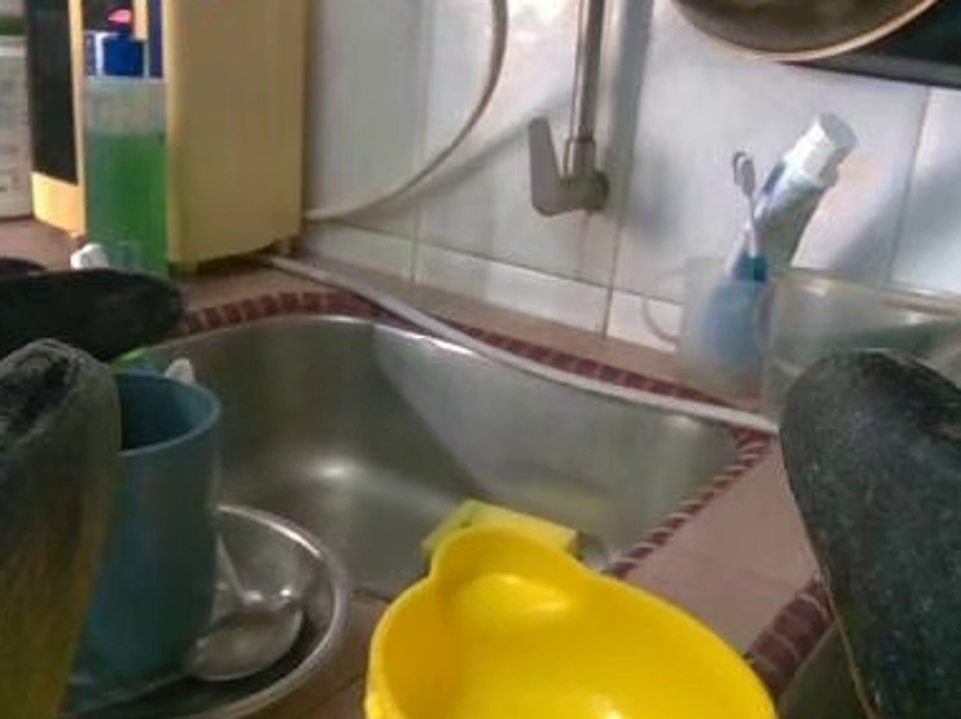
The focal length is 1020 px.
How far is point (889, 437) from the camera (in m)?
0.08
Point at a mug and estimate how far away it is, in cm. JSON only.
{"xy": [157, 556], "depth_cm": 33.2}
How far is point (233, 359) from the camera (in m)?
0.80
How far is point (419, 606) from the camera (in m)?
0.30
